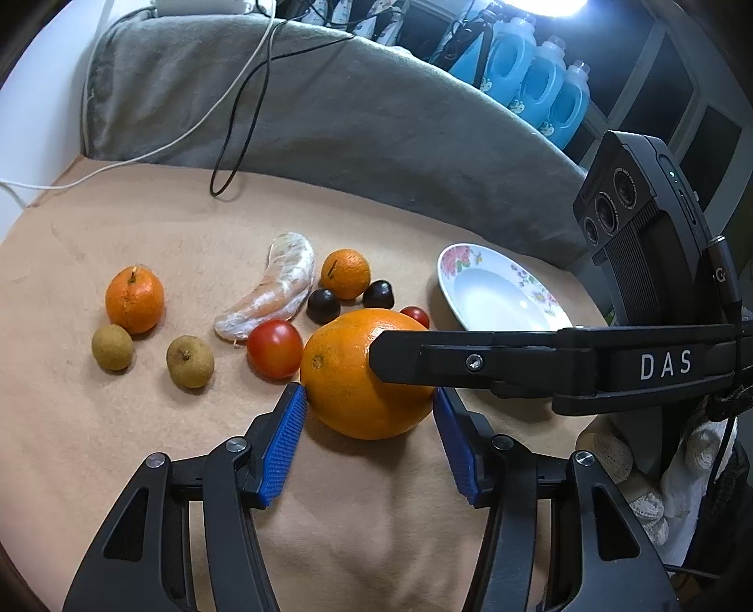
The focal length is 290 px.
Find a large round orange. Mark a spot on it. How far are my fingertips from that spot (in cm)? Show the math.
Where the fingertips would meet: at (370, 388), depth ≈ 13.1 cm
Large round orange: at (346, 394), depth ≈ 11.2 cm
Ahead = object depth − fingertip depth = 11.2 − 13.1 = -1.9 cm
Right of the fingertips ≈ -1.0 cm
Down from the fingertips ≈ -0.2 cm
Distance = √(ahead² + right² + down²) = √((-1.9)² + (-1.0)² + (-0.2)²) = 2.2 cm
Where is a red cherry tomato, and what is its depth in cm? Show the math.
Position in the image: (276, 345)
Edge pixels: (275, 319), (275, 378)
Size in the image = 378 − 319 = 59 px
Real size ≈ 3.2 cm
Distance = focal length × real size / size in the image = 290 × 3.2 / 59 = 15.7 cm
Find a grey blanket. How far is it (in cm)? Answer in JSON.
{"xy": [359, 117], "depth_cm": 26.3}
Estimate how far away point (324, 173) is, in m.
0.312
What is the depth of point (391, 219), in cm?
32.9
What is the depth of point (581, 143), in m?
0.968
